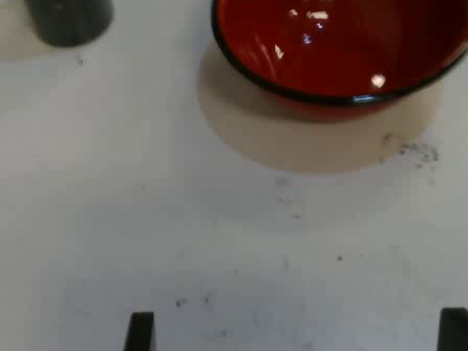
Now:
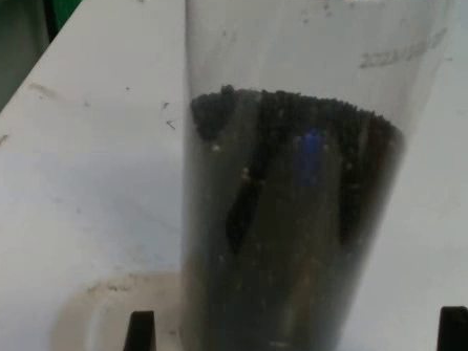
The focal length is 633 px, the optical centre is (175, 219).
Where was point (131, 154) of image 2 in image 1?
out of view
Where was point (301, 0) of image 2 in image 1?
out of view
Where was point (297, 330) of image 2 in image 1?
out of view
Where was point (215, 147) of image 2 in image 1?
out of view
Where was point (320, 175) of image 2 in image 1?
out of view
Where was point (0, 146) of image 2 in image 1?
out of view
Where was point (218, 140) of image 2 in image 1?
out of view
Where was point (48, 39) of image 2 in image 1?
out of view
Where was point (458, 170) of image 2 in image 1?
out of view
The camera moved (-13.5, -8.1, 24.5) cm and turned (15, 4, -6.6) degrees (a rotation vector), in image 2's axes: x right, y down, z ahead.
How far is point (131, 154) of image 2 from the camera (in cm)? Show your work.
In image 1: out of view, so can't triangulate
Depth ≈ 34.8 cm
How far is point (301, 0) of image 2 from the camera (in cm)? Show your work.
In image 1: out of view, so can't triangulate
Depth ≈ 12.9 cm
